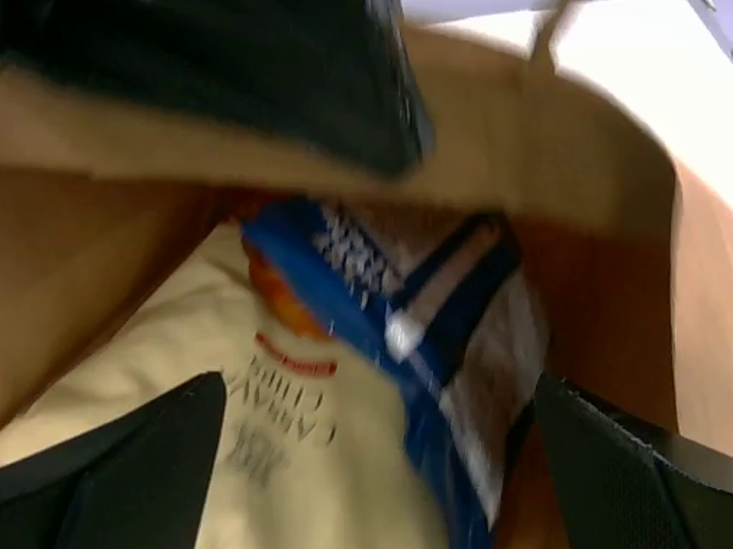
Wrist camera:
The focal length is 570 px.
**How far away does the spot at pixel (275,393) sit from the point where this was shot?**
approximately 0.274 m

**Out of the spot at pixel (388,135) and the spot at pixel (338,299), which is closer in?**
the spot at pixel (388,135)

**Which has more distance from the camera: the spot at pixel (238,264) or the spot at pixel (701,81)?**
the spot at pixel (701,81)

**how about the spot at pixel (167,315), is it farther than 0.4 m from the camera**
no

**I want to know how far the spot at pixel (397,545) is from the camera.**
approximately 0.228 m

